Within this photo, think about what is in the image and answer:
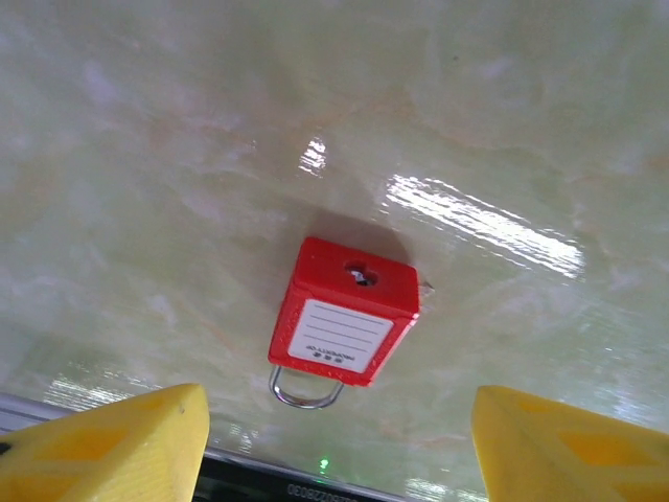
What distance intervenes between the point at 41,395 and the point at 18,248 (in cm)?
12.1

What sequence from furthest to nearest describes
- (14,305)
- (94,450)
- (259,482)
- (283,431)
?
(259,482) > (283,431) > (14,305) > (94,450)

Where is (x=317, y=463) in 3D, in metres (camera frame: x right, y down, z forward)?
(-0.010, 0.128, 0.246)

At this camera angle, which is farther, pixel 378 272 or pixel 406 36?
pixel 378 272

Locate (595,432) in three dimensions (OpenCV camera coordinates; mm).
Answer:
(45, 31, 70)

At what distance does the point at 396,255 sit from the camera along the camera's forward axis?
132mm

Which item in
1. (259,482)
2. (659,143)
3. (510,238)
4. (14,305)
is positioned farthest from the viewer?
(259,482)

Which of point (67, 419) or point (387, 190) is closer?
point (67, 419)

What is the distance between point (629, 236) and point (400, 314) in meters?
0.070

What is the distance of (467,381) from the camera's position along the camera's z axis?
0.571 ft

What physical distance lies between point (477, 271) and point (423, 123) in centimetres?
5.5

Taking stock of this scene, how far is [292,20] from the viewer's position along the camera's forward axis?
0.297 feet

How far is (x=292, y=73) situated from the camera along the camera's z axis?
0.098m

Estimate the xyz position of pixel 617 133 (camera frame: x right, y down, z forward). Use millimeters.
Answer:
(69, -29, 100)

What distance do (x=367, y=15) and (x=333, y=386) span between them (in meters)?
0.150

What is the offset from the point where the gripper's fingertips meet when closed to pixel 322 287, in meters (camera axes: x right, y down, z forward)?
(-0.005, -0.019, 0.022)

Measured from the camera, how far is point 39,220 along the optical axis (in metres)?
0.138

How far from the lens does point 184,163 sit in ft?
0.385

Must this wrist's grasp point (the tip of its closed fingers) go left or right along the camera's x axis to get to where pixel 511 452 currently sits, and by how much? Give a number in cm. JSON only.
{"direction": "right", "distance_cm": 3.1}

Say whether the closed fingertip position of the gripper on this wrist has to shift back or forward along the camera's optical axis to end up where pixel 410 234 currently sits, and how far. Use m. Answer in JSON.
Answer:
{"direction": "forward", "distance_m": 0.031}

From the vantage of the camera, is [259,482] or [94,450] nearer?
[94,450]

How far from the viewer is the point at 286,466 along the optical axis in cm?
25.4

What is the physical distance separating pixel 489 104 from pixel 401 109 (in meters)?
0.021

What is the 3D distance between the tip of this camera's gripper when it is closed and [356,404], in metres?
0.109

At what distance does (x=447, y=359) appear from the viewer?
16.5cm

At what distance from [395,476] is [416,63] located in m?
0.236

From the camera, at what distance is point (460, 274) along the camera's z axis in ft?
0.442
